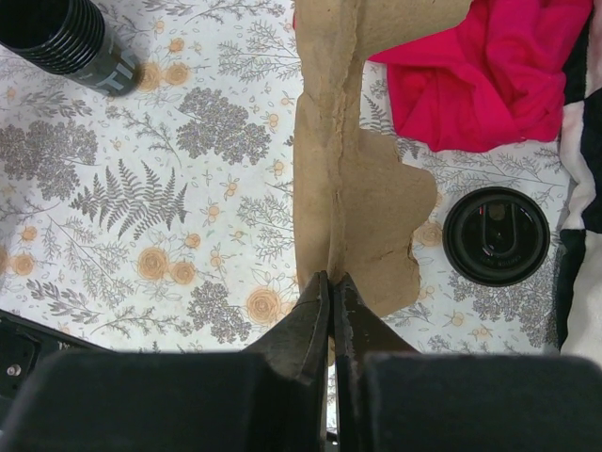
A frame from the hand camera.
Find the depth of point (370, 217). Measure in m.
0.150 m or so.
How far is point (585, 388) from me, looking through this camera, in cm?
Point (585, 388) sits about 3.0 cm away.
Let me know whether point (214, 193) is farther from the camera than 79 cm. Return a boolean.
false
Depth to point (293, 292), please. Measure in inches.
It's about 18.5 in away.
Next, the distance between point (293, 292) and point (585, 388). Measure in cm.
My estimate is 44.5 cm.
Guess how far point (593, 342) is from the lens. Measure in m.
Maybe 0.315 m.
